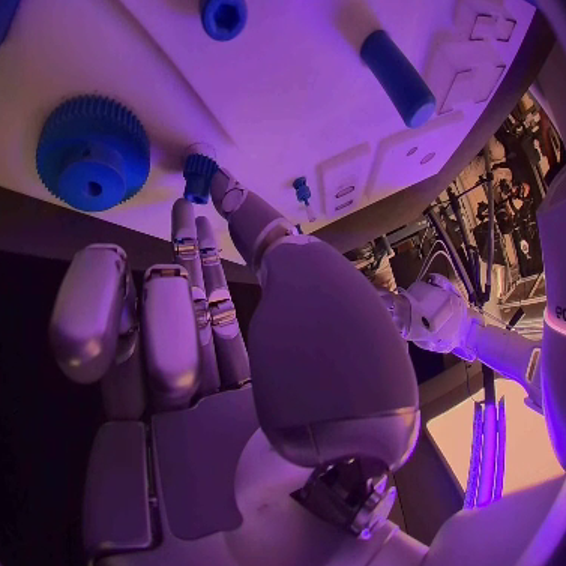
Comparing how far the spot at (391, 180) and the small blue peg seen at (198, 176) are from the camera, the farther is the spot at (391, 180).
The depth at the spot at (132, 228) is 148 mm.
A straight line from the task board seen at (305, 92) to the spot at (219, 95) would be 49 mm long.
The range from the camera to the spot at (153, 246) is 194 mm.
The distance separating the small blue peg seen at (198, 176) and the spot at (283, 147) is roughly 64 mm.
Ranking the task board seen at (305, 92) and the spot at (165, 78) by depth, the farther comes out as the task board seen at (305, 92).
